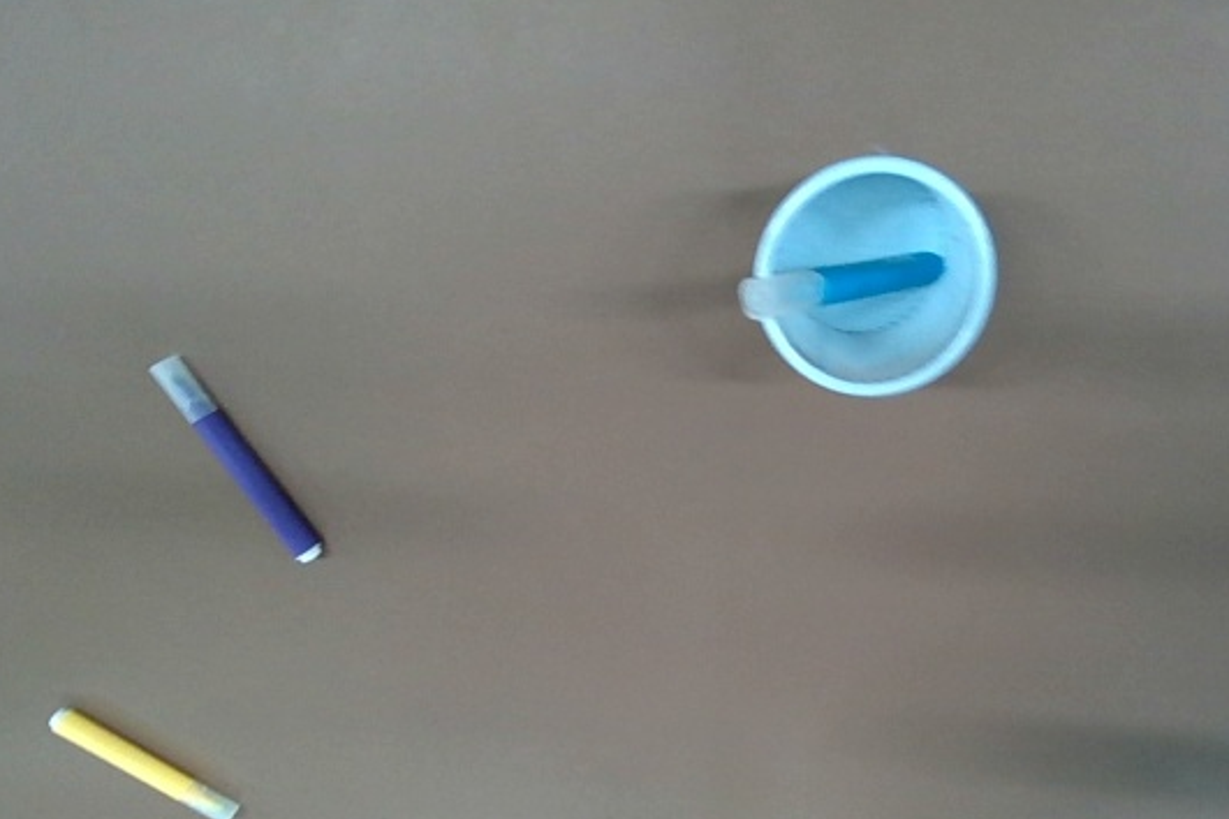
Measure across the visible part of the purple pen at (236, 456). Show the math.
Real size: about 13.4 cm
Edge pixels: (162, 361), (316, 557)
Apparent size = sqrt((316 - 162)^2 + (557 - 361)^2) = 249 px
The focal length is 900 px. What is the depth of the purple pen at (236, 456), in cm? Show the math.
Depth = focal length * real size / apparent size = 900 * 13.4 / 249 = 48.4 cm
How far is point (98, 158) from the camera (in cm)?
44.9
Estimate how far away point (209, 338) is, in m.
0.48
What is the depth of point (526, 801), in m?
0.59
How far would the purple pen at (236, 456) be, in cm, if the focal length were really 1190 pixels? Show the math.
Depth = focal length * real size / apparent size = 1190 * 13.4 / 249 = 64.0 cm
